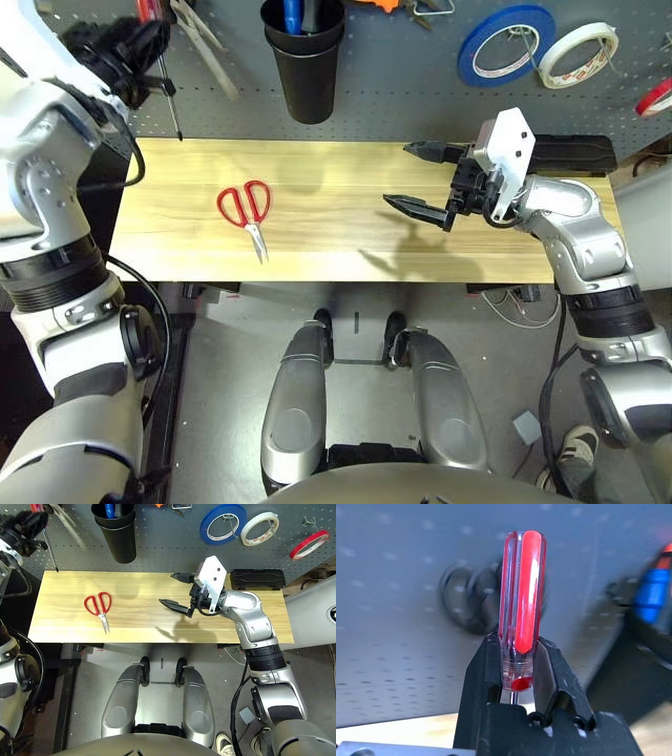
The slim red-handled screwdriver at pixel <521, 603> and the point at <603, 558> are 12.3 cm apart.
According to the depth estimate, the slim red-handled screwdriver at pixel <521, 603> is 10.9 cm from the camera.
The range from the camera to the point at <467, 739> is 6.1 cm.
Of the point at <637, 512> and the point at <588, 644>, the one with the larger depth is the point at <588, 644>.
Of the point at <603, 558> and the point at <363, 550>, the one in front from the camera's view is the point at <363, 550>.
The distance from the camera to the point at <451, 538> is 14.2 cm.
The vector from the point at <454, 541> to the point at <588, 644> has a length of 23.6 cm.
